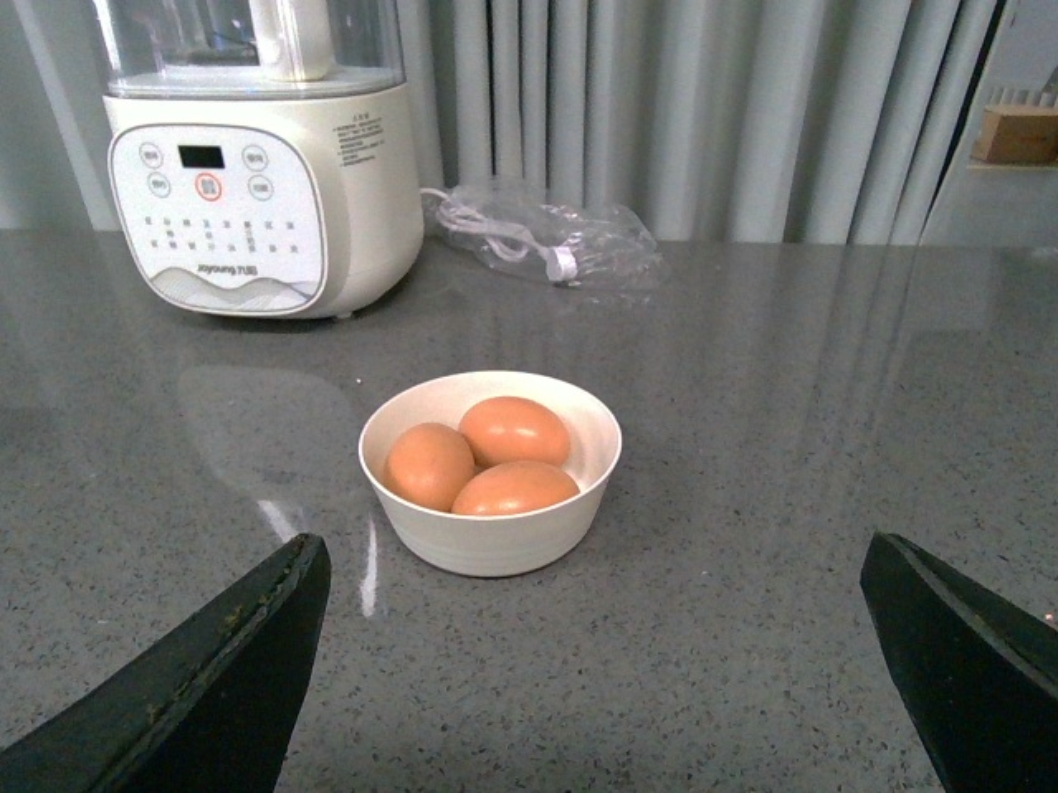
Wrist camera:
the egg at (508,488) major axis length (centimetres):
5.0
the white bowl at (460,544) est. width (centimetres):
11.0
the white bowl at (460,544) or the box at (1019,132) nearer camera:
white bowl
